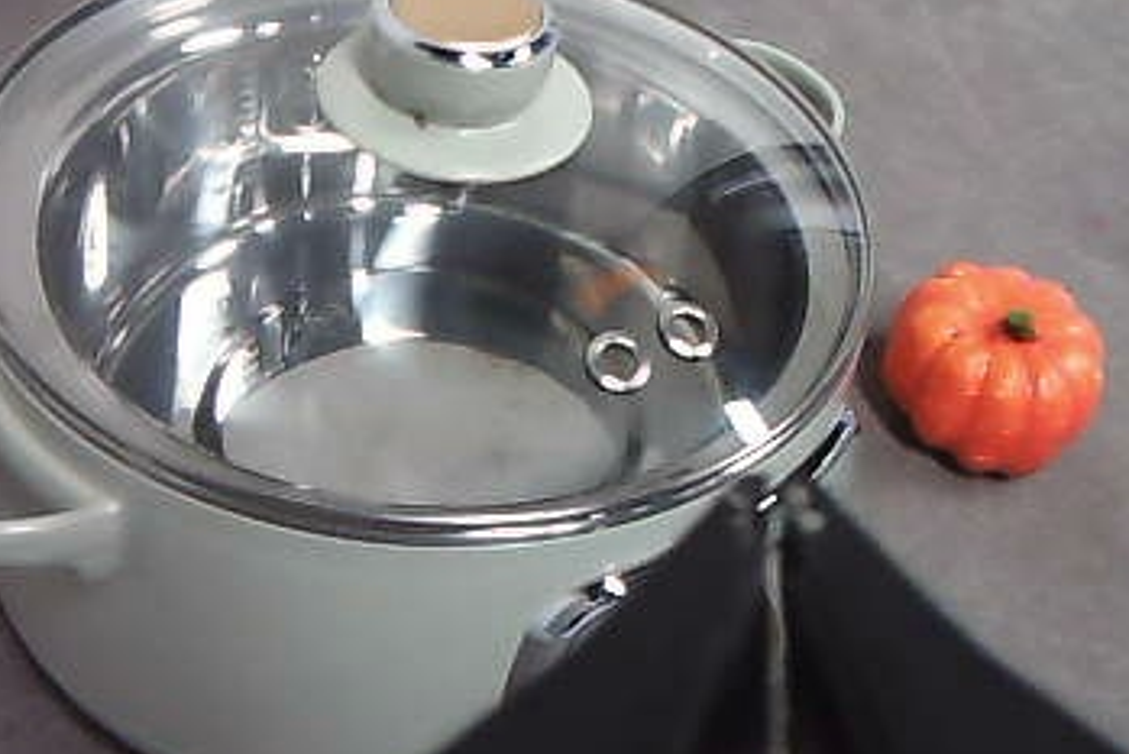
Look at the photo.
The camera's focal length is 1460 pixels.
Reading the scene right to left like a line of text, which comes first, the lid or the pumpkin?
The pumpkin

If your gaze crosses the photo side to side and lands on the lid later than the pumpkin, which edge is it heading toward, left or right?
Left

